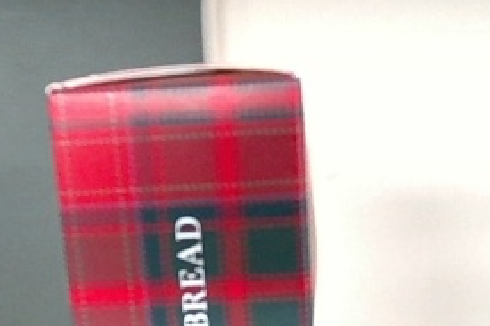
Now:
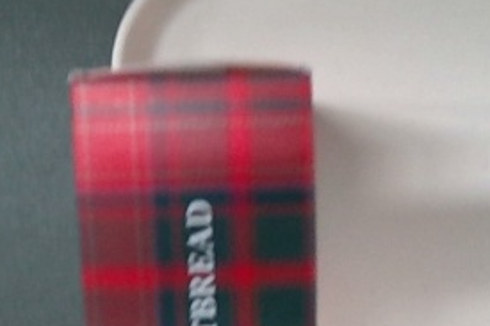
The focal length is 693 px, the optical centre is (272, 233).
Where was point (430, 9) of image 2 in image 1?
out of view
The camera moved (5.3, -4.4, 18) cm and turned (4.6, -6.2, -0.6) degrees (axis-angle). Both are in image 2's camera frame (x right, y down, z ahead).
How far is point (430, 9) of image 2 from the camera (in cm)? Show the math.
In image 1: out of view, so can't triangulate
Estimated depth ~ 20.9 cm
